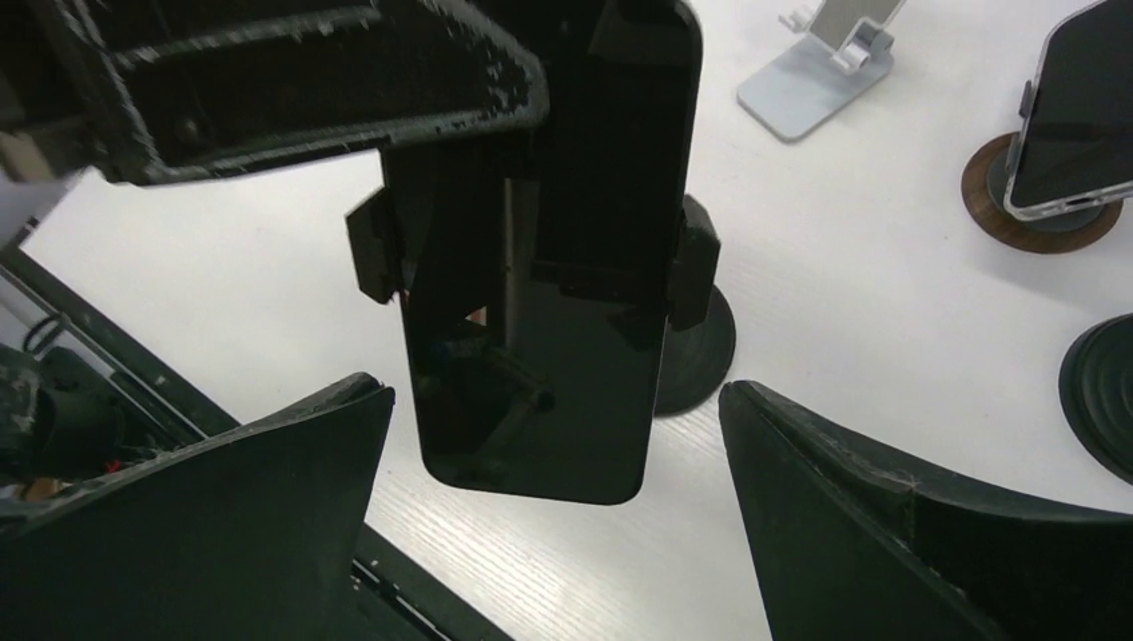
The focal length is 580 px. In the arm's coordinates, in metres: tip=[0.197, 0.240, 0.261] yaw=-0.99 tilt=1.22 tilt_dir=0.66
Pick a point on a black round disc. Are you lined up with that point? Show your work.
Black round disc: at (698, 354)
Where the gripper would land if lowered straight down: (560, 396)
Error right in the image ≈ 0.050 m
Error up in the image ≈ 0.077 m
Image right, in the arm's axes = (cos(yaw), sin(yaw)) = (cos(-0.99), sin(-0.99)) = (0.549, -0.836)
Image up, in the arm's axes = (-sin(yaw), cos(yaw)) = (0.836, 0.549)
Move = error right * image right + error up * image up = 0.050 * (0.549, -0.836) + 0.077 * (0.836, 0.549) = (0.092, 0.000) m
Goal = tip + move = (0.197, 0.240) + (0.092, 0.000) = (0.289, 0.240) m
Length of the move = sqrt(0.092^2 + 0.000^2) = 0.092 m
Lined up (within 0.02 m)? 0.092 >= 0.02, so no
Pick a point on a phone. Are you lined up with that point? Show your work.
Phone: at (1072, 172)
Where the gripper would land if lowered straight down: (560, 396)
Error right in the image ≈ 0.253 m
Error up in the image ≈ 0.150 m
Image right, in the arm's axes = (cos(yaw), sin(yaw)) = (cos(-0.99), sin(-0.99)) = (0.549, -0.836)
Image up, in the arm's axes = (-sin(yaw), cos(yaw)) = (0.836, 0.549)
Move = error right * image right + error up * image up = 0.253 * (0.549, -0.836) + 0.150 * (0.836, 0.549) = (0.264, -0.129) m
Goal = tip + move = (0.197, 0.240) + (0.264, -0.129) = (0.461, 0.111) m
Length of the move = sqrt(0.264^2 + (-0.129)^2) = 0.294 m
Lined up (within 0.02 m)? 0.294 >= 0.02, so no
